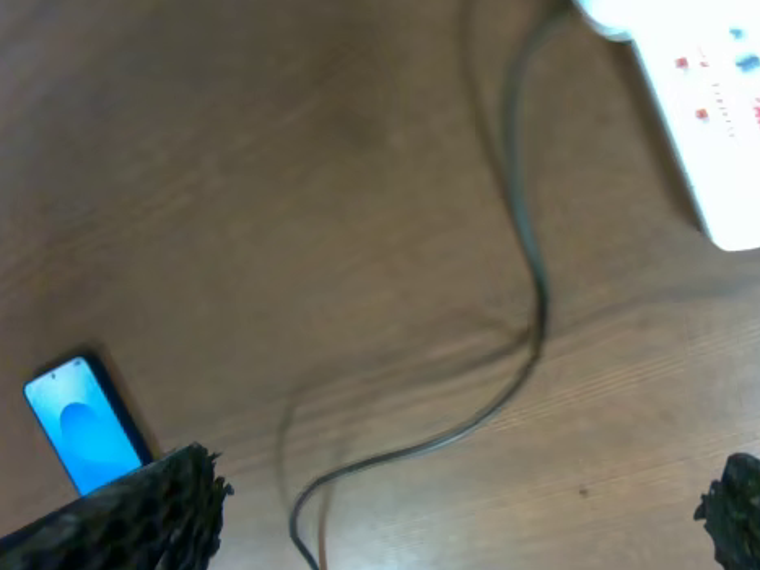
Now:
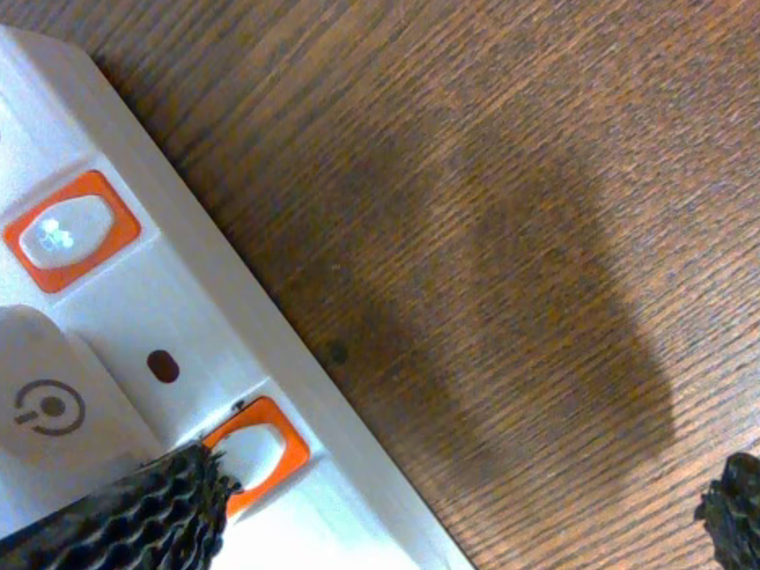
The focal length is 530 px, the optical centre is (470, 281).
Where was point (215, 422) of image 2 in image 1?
out of view
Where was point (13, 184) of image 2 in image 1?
out of view
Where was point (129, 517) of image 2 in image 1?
on the gripper
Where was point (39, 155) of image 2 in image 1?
out of view
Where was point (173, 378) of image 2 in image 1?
out of view
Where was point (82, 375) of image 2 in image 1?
out of view
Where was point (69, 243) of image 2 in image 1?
out of view
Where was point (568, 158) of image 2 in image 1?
out of view
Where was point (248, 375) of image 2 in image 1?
out of view
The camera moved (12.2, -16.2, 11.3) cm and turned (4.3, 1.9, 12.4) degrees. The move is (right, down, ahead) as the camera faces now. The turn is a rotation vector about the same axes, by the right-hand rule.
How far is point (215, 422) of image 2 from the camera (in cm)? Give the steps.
Same point in image 1: out of view, so can't triangulate
Estimated depth: about 10.1 cm
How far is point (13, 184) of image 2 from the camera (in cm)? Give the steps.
Same point in image 1: out of view, so can't triangulate
Estimated depth: about 9.7 cm
